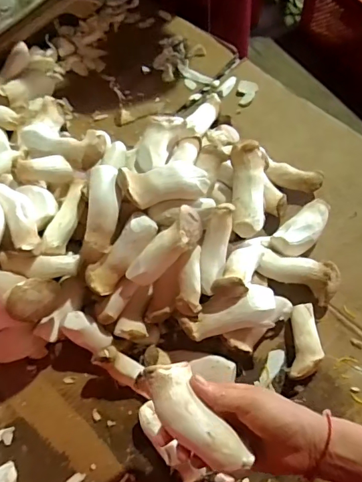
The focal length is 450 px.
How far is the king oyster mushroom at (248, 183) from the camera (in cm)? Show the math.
Edges: (247, 140), (250, 238)
True size ≈ 12.0 cm
Size in pixels = √((250 − 247)² + (238 − 140)²) = 98 px
Depth = focal length × true size ÷ size in pixels = 450 × 12.0 ÷ 98 = 55.1 cm
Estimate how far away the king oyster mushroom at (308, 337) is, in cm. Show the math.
Edges: (308, 303), (306, 377)
True size ≈ 9.1 cm
Size in pixels = √((308 − 306)² + (377 − 303)²) = 74 px
Depth = focal length × true size ÷ size in pixels = 450 × 9.1 ÷ 74 = 55.3 cm
